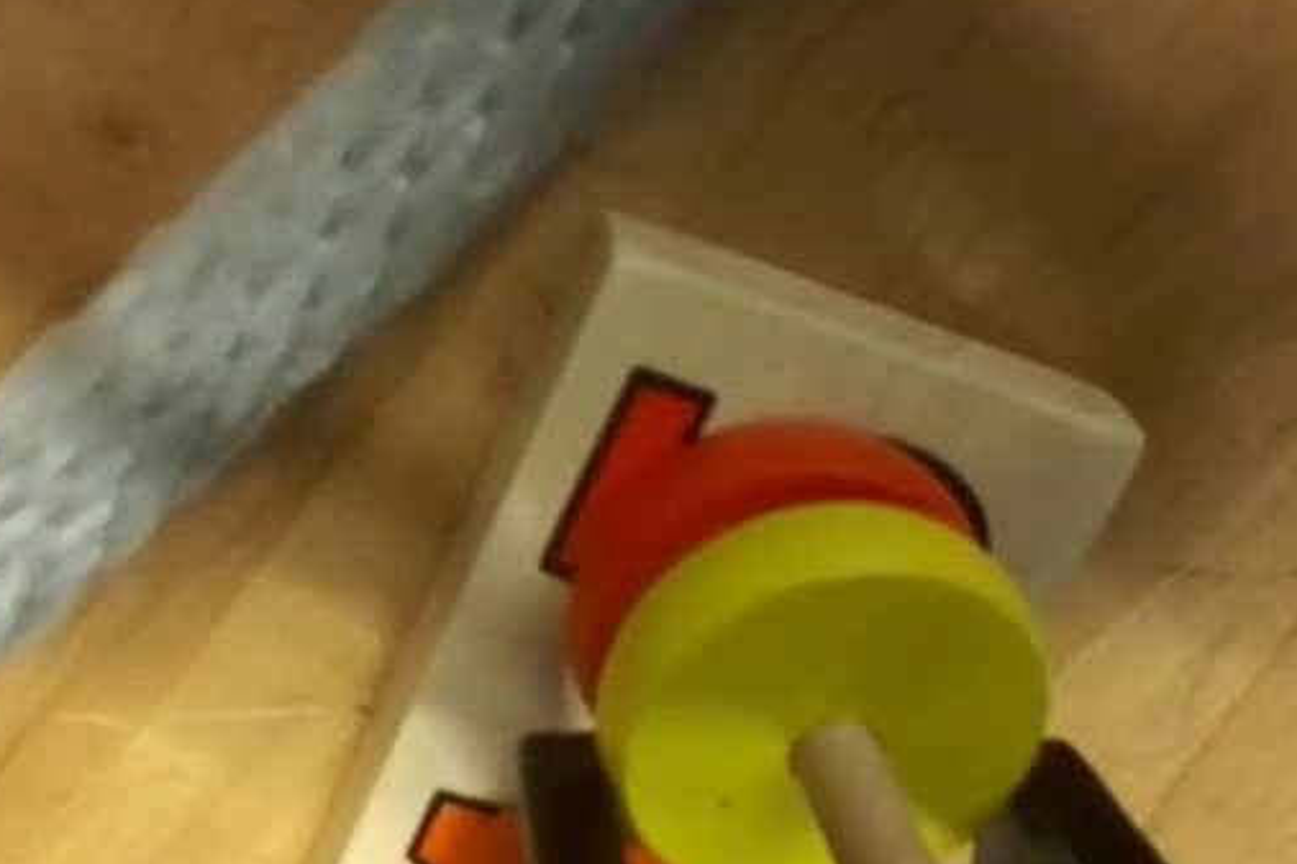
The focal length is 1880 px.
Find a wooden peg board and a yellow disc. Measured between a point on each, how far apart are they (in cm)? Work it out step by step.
Wooden peg board: pixel (713, 342), depth ≈ 16.0 cm
Yellow disc: pixel (836, 619), depth ≈ 14.8 cm
Difference in the image plane ≈ 2.5 cm
Depth difference = 16.0 - 14.8 = 1.2 cm
Distance = √(difference in the image plane² + depth difference²) = √(2.5² + 1.2²) = 2.8 cm
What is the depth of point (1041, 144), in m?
0.17
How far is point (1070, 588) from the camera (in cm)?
19.0
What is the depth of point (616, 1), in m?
0.14
